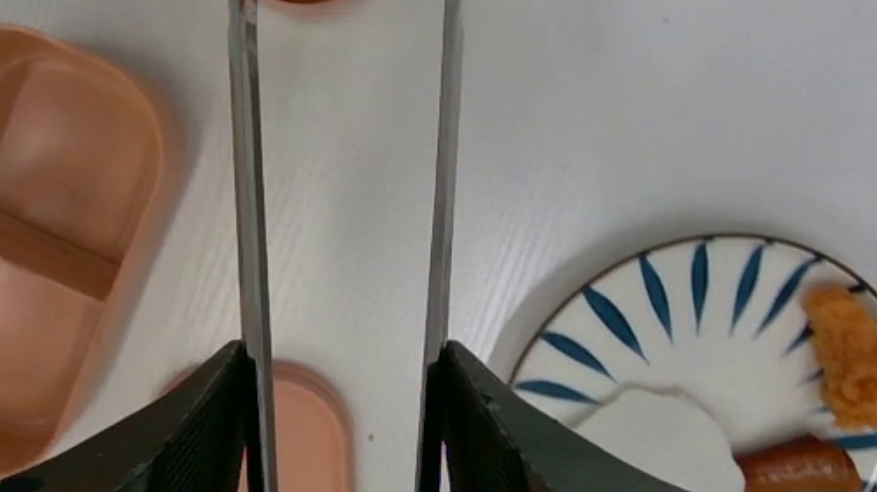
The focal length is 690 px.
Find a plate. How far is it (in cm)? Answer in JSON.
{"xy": [699, 319], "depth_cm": 32.0}
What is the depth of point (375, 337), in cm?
32.5
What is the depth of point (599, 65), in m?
0.303
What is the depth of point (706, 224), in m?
0.315
